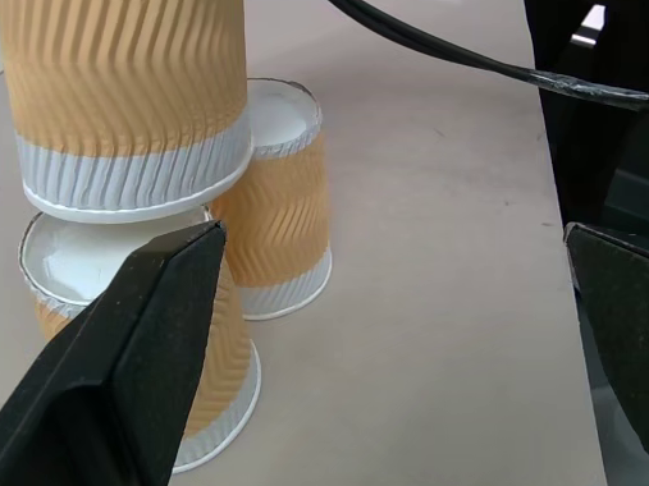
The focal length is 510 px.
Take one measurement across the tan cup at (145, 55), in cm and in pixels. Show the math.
Real size ≈ 5.8 cm
Edges: (4, 63), (244, 50)
Apparent size = √((244 - 4)² + (63 - 50)²) = 240 px
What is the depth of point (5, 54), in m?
0.12
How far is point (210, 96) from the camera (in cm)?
13.3
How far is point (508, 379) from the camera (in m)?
0.21
